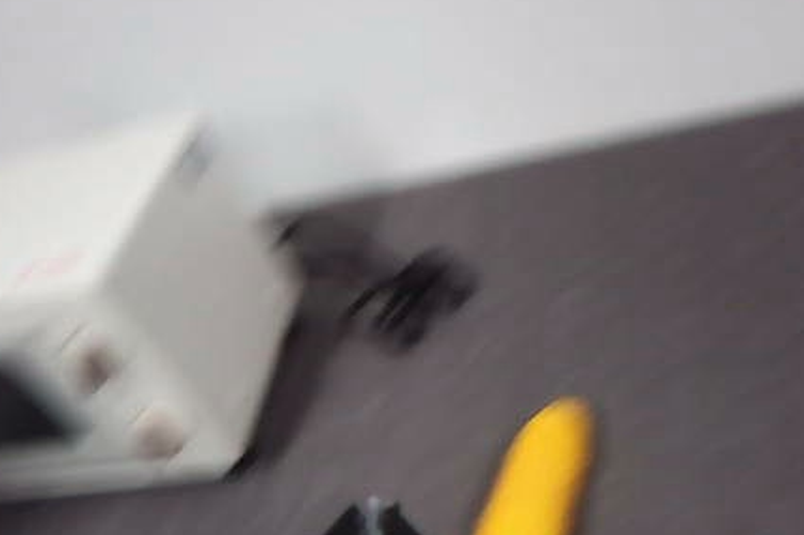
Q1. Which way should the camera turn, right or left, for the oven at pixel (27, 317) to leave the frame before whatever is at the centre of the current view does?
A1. right

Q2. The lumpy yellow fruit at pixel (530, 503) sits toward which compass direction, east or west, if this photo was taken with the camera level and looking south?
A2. west

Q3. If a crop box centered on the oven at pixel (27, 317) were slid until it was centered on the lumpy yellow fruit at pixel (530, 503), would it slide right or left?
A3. right

